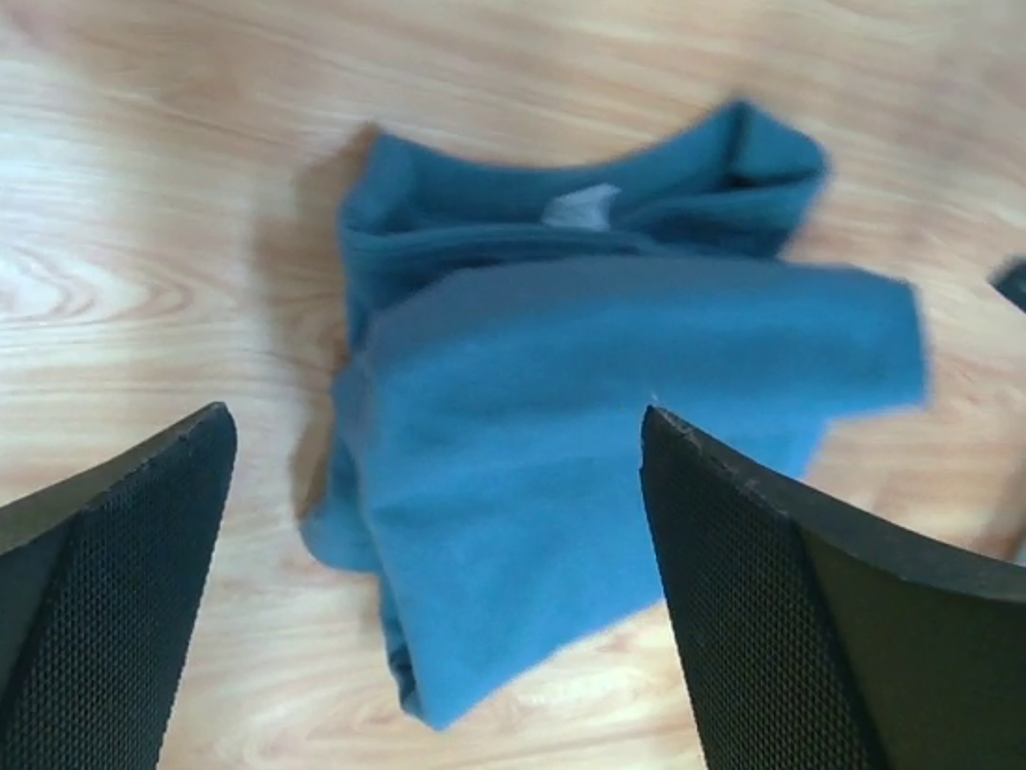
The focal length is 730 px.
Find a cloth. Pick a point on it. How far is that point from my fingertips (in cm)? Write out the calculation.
Where the fingertips would meet: at (435, 427), depth ≈ 14.9 cm
Cloth: at (529, 307), depth ≈ 21.6 cm
Forward = object depth - fingertip depth = 21.6 - 14.9 = 6.7 cm
Right of the fingertips ≈ 2.7 cm
Down from the fingertips ≈ -2.6 cm
Straight-line distance = sqrt(forward^2 + right^2 + down^2) = sqrt(6.7^2 + 2.7^2 + (-2.6)^2) = 7.7 cm
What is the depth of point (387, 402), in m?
0.205
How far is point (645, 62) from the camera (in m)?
0.273
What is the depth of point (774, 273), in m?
0.256
